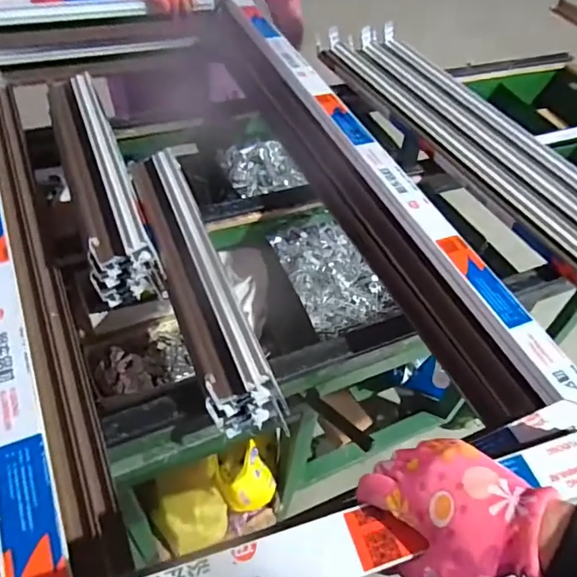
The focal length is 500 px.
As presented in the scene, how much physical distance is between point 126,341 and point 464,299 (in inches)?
21.26

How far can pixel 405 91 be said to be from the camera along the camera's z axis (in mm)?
1206

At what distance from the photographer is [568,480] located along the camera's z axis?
377 mm

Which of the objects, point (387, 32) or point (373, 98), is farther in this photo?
point (387, 32)

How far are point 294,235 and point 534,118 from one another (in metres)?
0.859

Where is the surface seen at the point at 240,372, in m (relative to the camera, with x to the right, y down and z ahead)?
(-0.060, 0.104, 0.616)

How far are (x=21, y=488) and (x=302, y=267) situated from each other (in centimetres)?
68.3

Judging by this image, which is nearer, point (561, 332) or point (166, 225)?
point (166, 225)

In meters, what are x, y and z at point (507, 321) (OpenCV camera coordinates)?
(0.264, 0.040, 0.587)

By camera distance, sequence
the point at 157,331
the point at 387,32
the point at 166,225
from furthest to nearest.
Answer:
the point at 387,32
the point at 157,331
the point at 166,225

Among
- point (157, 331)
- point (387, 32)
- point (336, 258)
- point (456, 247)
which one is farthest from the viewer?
point (387, 32)

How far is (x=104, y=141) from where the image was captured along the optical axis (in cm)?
85.6

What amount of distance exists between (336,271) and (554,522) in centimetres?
72.8

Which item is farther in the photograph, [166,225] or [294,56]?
[294,56]

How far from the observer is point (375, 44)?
4.293 ft

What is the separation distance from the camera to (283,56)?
3.128ft

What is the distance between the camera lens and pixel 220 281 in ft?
2.274

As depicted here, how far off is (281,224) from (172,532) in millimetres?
652

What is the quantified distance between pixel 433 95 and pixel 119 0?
2.424 ft

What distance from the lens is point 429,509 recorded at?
1.056 ft

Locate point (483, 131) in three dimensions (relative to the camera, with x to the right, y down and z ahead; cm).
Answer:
(45.0, -36.1, 114.5)

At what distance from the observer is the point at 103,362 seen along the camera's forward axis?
82.5 cm

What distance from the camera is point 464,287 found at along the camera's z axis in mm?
627
